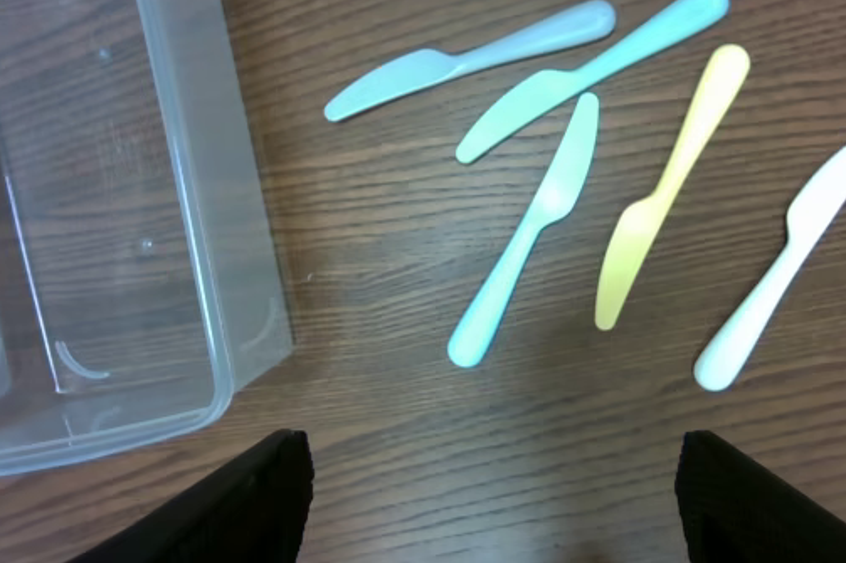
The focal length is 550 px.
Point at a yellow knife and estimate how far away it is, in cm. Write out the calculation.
Location: (645, 214)
Edge pixels: (595, 313), (736, 45)
Size in pixels = √((736 - 595)² + (313 - 45)²) = 303 px
Physical size ≈ 16.8 cm
Distance = focal length · physical size / size in pixels = 550 · 16.8 / 303 = 30.5 cm
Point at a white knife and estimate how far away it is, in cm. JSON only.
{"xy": [819, 199], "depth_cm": 30.1}
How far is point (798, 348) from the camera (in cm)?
31.0
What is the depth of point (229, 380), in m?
0.234
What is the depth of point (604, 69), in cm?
31.0
